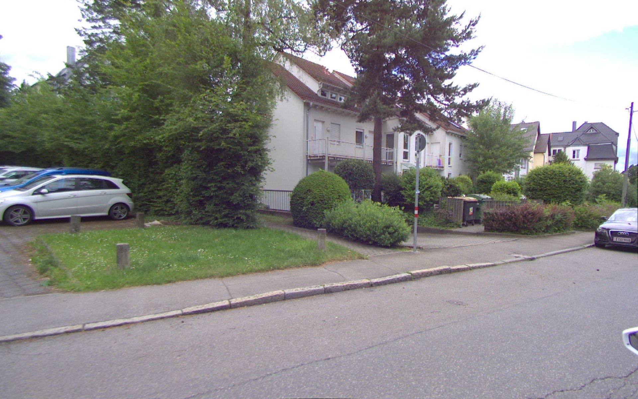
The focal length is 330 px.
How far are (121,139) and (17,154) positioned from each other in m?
21.7

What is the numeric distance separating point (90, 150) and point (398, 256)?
17014 millimetres

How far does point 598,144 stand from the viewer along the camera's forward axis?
64.0 meters

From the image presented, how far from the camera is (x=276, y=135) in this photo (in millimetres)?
21919

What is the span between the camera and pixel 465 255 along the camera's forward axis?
8.46 m

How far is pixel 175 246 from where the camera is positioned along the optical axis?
7335 mm

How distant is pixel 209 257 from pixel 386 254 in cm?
410

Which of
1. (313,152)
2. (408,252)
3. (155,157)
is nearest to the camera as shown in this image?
(408,252)

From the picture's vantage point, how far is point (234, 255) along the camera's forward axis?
6714 mm

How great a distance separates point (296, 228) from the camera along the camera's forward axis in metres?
10.5

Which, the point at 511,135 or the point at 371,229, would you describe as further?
the point at 511,135

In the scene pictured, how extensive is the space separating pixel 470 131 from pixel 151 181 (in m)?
28.0

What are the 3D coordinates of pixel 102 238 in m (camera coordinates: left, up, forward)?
(5.17, -0.83, 7.73)

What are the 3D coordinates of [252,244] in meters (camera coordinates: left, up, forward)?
(1.61, -0.97, 7.65)

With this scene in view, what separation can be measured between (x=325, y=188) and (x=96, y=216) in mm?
8622

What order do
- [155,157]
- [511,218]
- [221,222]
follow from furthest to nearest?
[511,218], [155,157], [221,222]

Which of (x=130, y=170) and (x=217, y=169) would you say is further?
(x=130, y=170)

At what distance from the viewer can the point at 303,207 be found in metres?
10.7

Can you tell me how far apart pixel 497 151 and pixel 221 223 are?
27.2 meters

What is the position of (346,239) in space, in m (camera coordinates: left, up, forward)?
(-0.72, -1.05, 9.51)

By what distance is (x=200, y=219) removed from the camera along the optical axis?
10.5 meters

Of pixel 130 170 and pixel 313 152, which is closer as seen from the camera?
pixel 130 170

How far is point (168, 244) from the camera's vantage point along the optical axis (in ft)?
24.4
